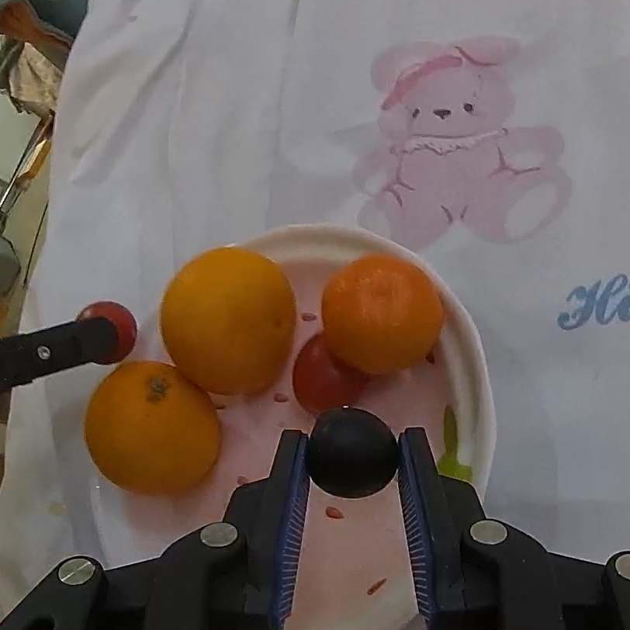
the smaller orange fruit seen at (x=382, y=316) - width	4.4 cm
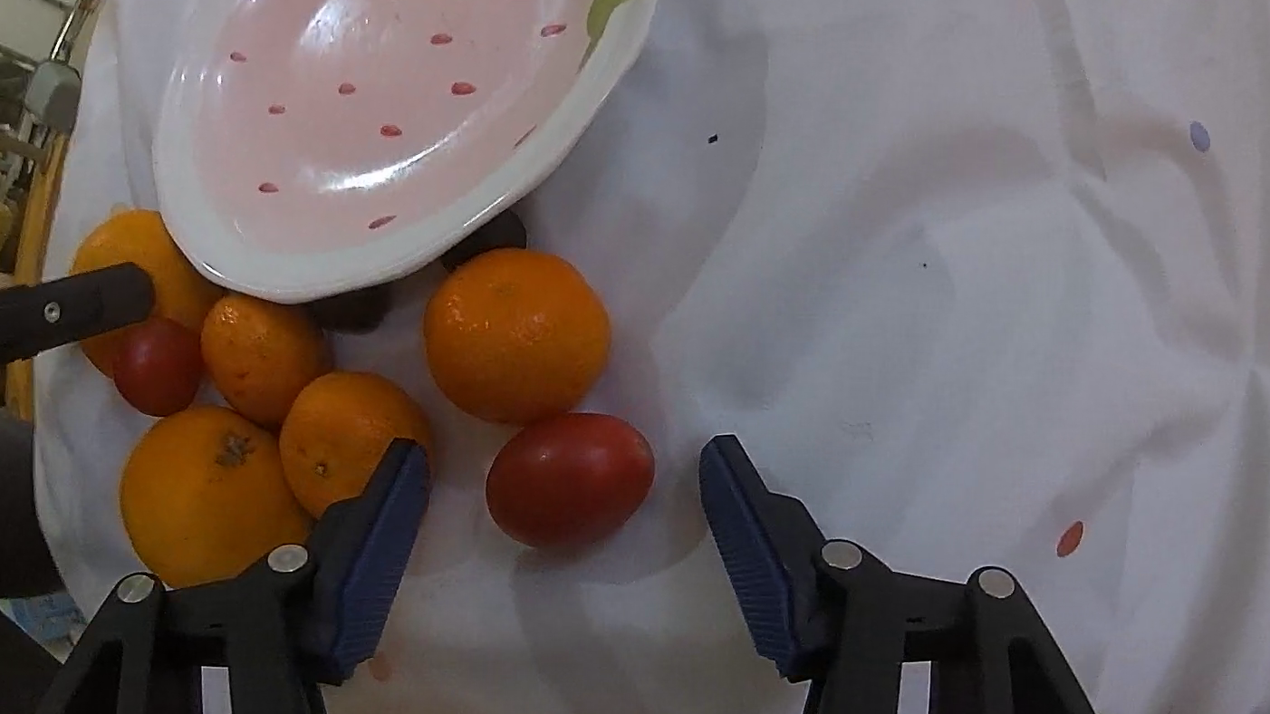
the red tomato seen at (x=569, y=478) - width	3.6 cm
